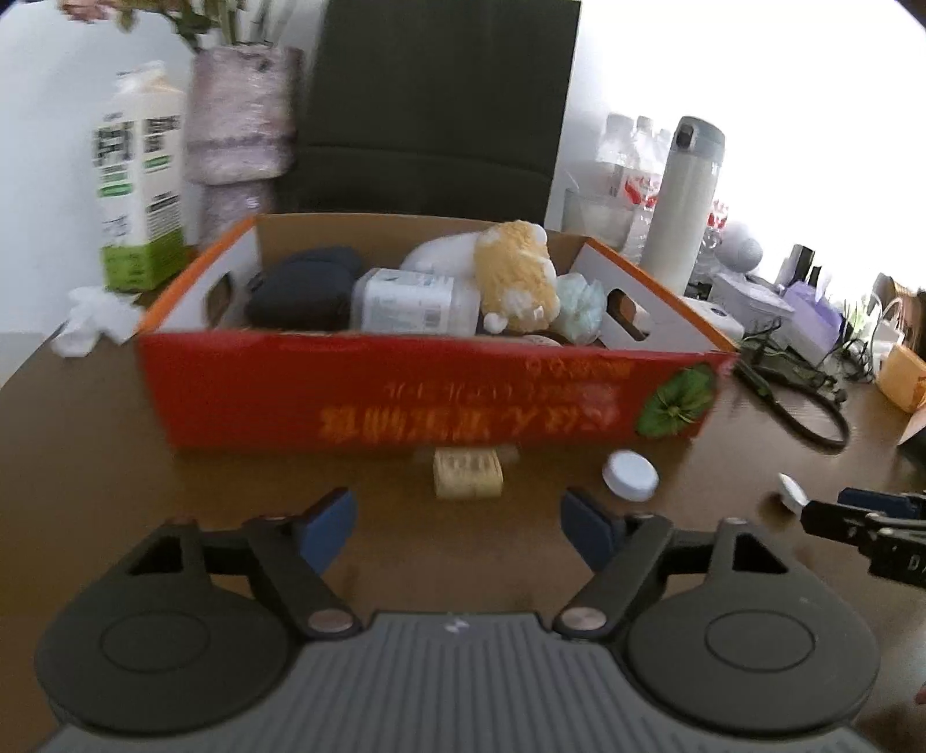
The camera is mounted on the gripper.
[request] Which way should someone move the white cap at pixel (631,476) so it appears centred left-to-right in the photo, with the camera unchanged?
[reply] left
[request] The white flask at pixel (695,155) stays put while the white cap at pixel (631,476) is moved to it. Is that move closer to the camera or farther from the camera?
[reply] farther
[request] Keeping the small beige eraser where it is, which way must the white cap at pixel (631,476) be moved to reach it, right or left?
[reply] left
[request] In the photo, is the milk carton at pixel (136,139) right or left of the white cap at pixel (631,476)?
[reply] left
